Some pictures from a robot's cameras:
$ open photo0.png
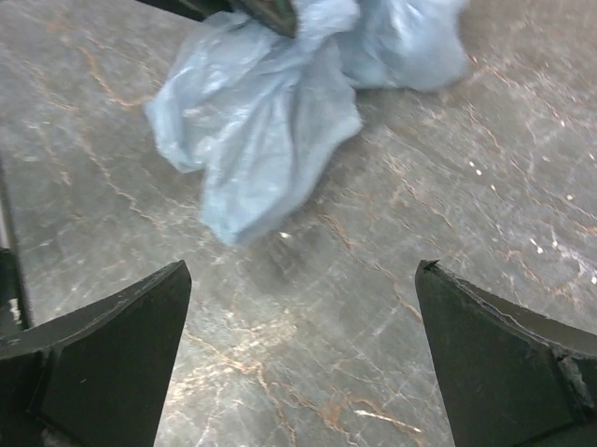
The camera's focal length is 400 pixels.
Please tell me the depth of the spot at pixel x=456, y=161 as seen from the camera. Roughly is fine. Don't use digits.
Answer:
Twenty-six centimetres
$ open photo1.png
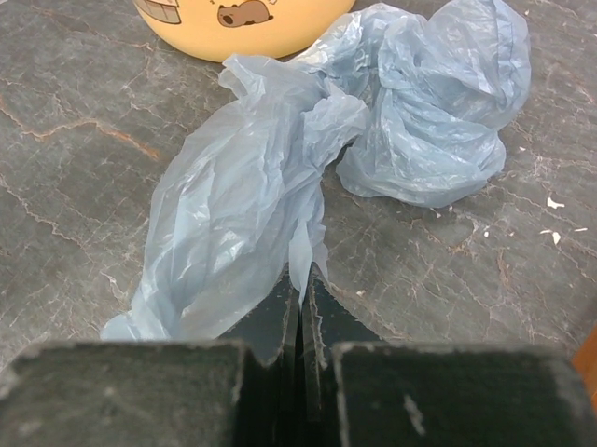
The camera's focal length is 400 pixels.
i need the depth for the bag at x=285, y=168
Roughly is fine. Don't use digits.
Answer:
Fifteen centimetres
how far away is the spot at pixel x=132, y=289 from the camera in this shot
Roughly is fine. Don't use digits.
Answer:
Twenty-five centimetres
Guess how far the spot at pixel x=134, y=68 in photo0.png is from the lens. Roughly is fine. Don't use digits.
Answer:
Thirty-four centimetres
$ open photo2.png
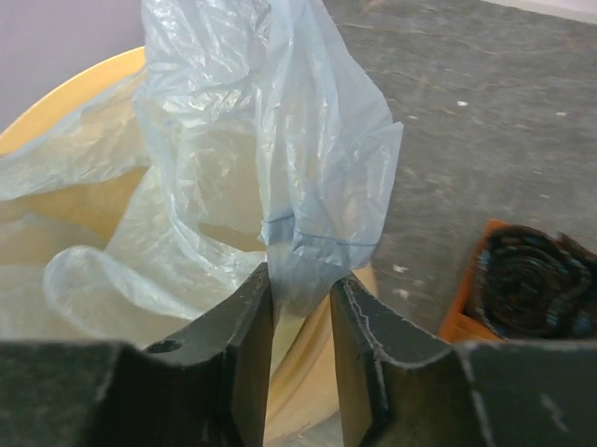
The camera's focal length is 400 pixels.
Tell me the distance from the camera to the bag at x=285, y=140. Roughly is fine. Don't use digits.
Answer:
Thirteen centimetres
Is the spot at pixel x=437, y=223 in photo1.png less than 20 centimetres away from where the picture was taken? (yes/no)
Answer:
No
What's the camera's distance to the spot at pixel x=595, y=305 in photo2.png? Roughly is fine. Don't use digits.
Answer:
Twenty-eight centimetres
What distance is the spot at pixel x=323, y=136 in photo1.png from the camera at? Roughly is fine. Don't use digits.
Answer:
Seventeen centimetres
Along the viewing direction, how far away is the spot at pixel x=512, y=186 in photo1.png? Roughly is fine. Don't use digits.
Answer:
Twenty-seven centimetres
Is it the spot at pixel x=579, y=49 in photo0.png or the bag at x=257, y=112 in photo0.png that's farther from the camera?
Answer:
The spot at pixel x=579, y=49 in photo0.png
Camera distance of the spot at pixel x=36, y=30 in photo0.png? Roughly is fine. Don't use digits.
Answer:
Thirty-seven centimetres
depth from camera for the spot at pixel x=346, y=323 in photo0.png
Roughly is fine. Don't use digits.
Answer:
Twenty-three centimetres
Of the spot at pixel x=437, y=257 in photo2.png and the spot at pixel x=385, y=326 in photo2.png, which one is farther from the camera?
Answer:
The spot at pixel x=437, y=257 in photo2.png
